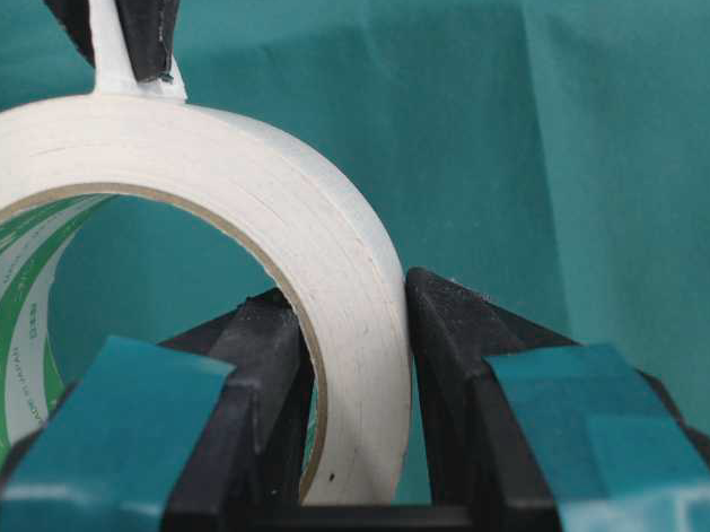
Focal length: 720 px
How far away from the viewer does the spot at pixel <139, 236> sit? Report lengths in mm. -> about 332 mm
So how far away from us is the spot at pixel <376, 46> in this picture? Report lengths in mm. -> about 318 mm
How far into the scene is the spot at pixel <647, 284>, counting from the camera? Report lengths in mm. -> about 328 mm
